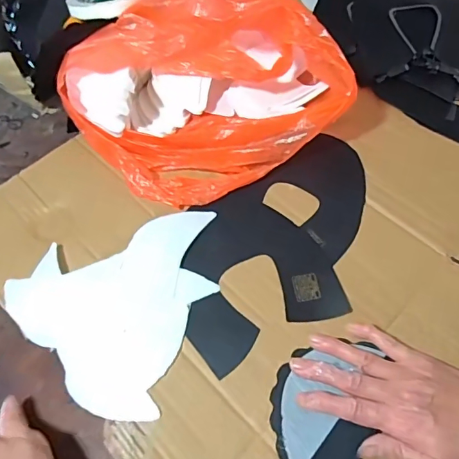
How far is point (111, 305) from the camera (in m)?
0.459
